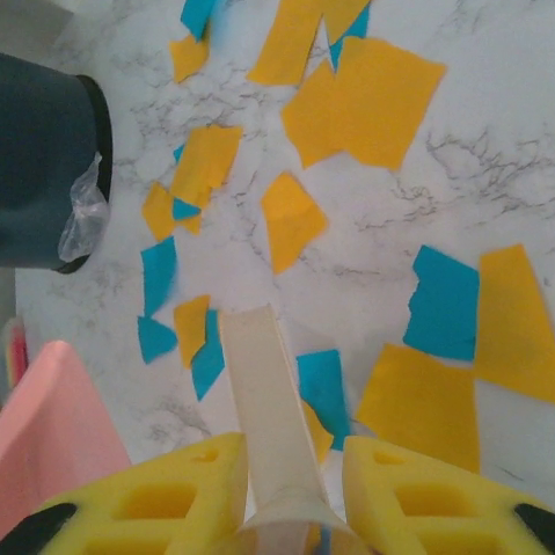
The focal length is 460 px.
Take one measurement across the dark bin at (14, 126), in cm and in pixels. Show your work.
Actual size ≈ 20.6 cm
Opposite edges: (17, 59), (17, 267)
Size in the image = 267 - 59 = 208 px
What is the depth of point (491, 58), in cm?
20.1
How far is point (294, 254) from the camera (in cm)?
28.4
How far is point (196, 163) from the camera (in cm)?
35.6
